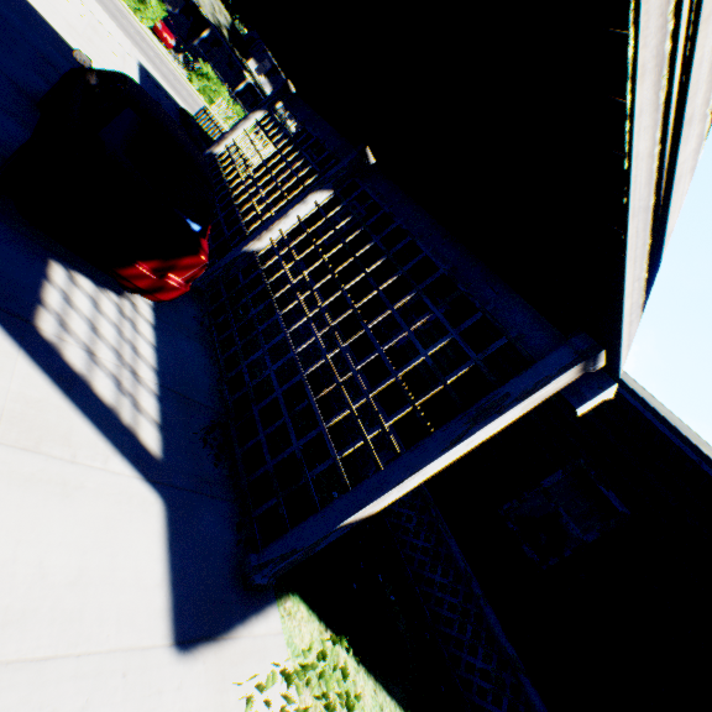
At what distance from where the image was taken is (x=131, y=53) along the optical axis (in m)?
16.2

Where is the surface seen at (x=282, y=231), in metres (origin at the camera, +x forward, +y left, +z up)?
(6.50, 1.19, 2.05)

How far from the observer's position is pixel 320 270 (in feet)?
39.1

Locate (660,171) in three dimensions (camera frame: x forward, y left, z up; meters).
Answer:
(1.71, -1.36, 0.83)

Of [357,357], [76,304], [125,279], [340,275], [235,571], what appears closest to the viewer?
[235,571]

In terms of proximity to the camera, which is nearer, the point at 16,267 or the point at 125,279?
the point at 16,267

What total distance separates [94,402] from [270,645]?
260 centimetres

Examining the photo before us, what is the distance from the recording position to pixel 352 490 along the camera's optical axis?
3570 millimetres

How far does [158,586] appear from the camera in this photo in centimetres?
296

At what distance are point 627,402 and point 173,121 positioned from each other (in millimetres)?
7339

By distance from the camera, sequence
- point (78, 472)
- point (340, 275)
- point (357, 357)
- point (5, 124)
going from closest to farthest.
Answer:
point (78, 472) → point (5, 124) → point (357, 357) → point (340, 275)

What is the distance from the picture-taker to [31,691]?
80.8 inches

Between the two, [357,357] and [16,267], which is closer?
[16,267]

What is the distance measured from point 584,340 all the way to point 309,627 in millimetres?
3786

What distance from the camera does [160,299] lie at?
4.81 metres

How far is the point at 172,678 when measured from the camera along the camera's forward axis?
8.68 ft

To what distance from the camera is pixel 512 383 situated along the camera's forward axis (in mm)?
3297

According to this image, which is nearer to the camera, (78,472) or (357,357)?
(78,472)

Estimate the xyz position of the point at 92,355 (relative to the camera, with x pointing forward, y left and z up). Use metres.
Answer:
(3.85, 2.50, 0.01)

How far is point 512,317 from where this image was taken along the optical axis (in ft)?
13.2

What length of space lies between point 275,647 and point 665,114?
446cm

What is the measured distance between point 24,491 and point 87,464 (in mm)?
498

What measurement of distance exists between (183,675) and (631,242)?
3818mm
